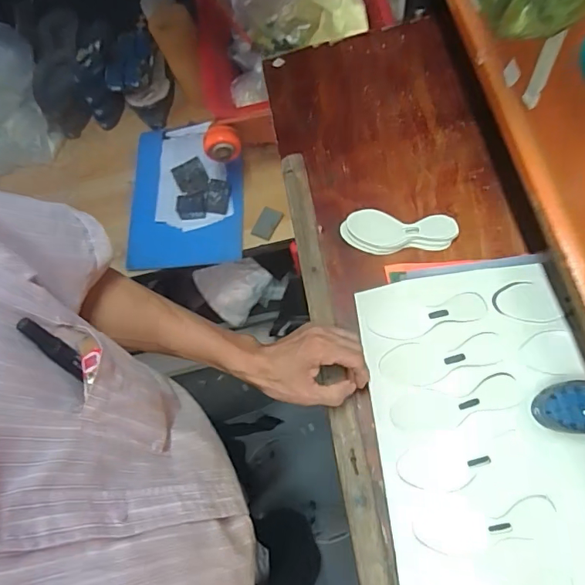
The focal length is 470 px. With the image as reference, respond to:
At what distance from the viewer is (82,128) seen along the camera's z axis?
3.260 feet

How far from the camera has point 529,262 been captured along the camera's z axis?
21.09 inches

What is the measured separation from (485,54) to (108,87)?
74.7cm

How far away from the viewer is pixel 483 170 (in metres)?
0.632

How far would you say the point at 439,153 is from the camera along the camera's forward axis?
25.23 inches

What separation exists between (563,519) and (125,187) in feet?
3.035

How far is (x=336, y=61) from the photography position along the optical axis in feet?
2.448

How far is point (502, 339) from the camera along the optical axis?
19.78 inches

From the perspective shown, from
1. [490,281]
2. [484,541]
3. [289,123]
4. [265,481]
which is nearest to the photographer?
[484,541]

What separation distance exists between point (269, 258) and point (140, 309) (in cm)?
66.1

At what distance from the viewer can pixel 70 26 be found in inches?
40.91

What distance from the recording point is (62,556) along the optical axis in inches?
9.13

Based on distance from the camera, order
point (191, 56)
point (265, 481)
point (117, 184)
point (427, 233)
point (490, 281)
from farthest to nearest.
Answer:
point (265, 481) > point (117, 184) > point (191, 56) > point (427, 233) > point (490, 281)

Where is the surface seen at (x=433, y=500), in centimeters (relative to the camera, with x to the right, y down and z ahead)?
(13.9, 20.6, 46.1)

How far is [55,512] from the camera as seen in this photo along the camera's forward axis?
23.5 centimetres

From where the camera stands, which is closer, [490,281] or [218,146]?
[490,281]

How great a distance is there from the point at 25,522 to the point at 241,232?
0.713 meters

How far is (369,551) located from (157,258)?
0.640 meters

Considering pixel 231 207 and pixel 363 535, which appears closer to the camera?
pixel 363 535

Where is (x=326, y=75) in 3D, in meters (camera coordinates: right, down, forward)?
(0.053, -0.345, 0.742)

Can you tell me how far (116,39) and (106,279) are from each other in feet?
2.491

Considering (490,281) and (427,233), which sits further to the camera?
(427,233)

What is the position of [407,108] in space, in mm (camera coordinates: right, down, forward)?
(169, -271, 687)
